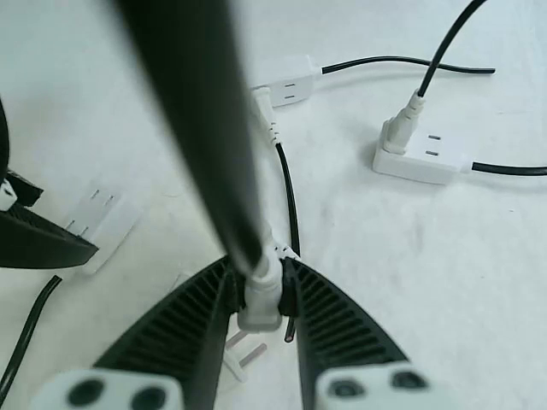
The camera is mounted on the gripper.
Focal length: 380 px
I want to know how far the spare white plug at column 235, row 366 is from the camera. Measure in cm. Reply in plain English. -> Measured from the camera, the spare white plug at column 235, row 366 is 18.9 cm away.
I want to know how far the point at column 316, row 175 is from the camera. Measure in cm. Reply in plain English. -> Measured from the camera, the point at column 316, row 175 is 24.2 cm away.
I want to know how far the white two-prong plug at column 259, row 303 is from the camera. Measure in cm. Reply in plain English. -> Measured from the camera, the white two-prong plug at column 259, row 303 is 12.4 cm away.
